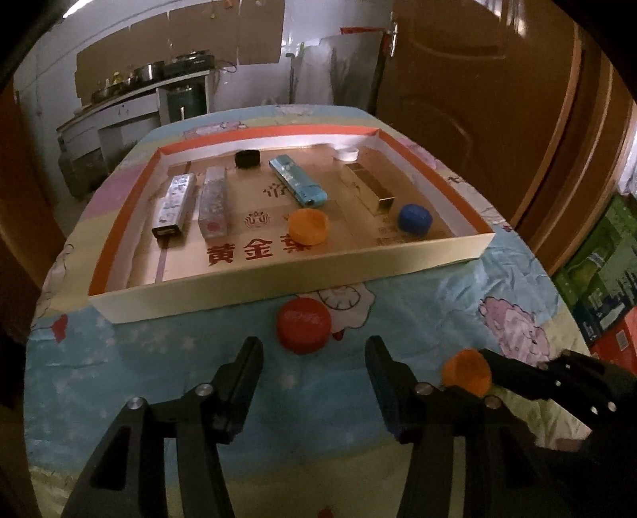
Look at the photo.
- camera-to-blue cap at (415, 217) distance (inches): 7.5
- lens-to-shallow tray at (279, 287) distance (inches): 5.4
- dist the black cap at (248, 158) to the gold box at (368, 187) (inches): 5.5
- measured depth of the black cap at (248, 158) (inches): 9.5
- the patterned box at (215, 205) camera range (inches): 6.6
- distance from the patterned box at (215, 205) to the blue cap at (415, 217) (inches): 6.3
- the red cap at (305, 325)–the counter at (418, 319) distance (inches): 2.9
